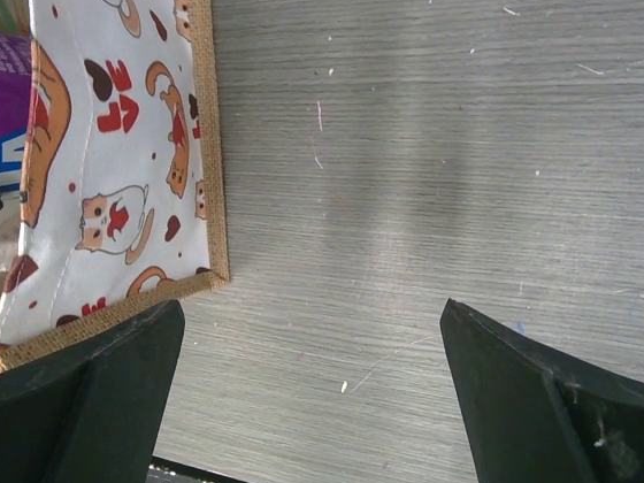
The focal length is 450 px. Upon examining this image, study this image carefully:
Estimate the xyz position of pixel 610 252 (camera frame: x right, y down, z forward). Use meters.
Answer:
(0.149, 0.006, 0.234)

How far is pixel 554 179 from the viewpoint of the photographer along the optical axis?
0.235 metres

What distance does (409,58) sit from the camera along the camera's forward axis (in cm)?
24.5

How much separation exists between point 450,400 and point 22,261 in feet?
0.776

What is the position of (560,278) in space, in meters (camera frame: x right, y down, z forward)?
(0.129, 0.020, 0.243)

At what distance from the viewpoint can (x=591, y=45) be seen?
0.220 metres

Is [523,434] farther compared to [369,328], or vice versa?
[369,328]

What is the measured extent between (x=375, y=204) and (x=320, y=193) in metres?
0.034

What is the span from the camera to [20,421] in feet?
0.222

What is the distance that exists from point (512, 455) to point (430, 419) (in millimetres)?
197

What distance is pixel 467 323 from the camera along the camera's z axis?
0.126 meters

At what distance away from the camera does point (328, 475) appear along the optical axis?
12.19 inches

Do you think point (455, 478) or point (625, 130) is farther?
point (455, 478)

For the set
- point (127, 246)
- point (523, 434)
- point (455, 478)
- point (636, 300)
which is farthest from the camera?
point (455, 478)

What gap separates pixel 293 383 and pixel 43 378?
0.779 feet

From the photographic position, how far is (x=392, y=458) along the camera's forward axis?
0.293 meters

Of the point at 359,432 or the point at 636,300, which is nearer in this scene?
the point at 636,300

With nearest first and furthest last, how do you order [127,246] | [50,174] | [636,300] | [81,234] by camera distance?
1. [50,174]
2. [81,234]
3. [127,246]
4. [636,300]

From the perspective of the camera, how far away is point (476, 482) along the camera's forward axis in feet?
0.914

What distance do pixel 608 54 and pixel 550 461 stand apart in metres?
0.212

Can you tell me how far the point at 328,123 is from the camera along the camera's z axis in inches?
10.39

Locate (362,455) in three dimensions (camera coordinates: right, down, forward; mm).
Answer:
(28, 144, 299)

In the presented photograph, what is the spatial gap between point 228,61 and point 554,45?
17.9 cm
